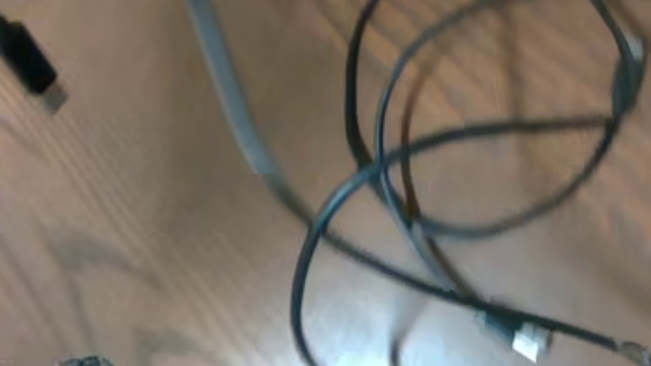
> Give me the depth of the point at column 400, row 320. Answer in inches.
12.2 in
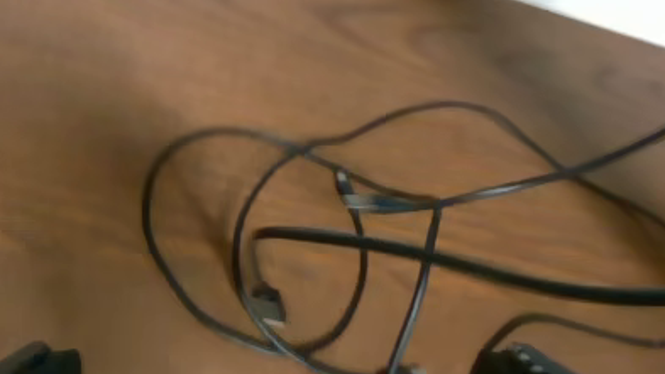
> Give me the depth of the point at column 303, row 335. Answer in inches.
13.9 in
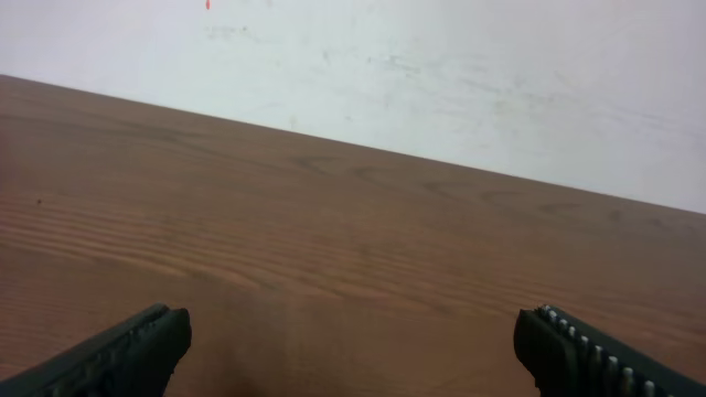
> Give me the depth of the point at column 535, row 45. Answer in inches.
21.4 in
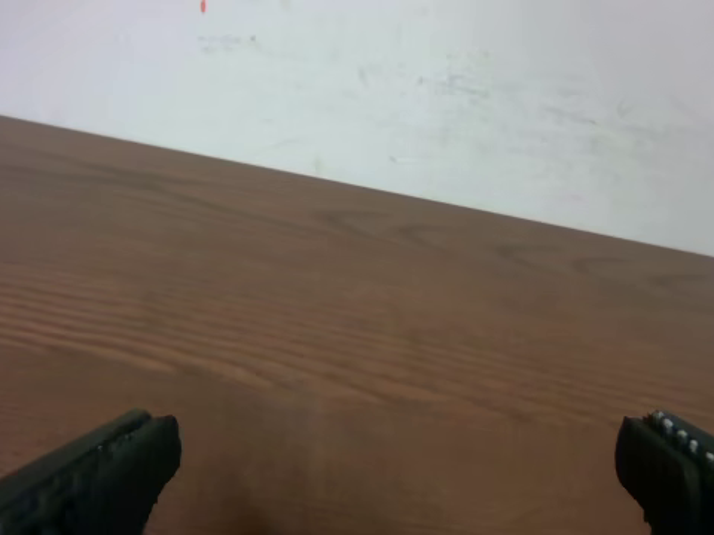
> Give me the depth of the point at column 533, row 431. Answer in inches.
12.6 in
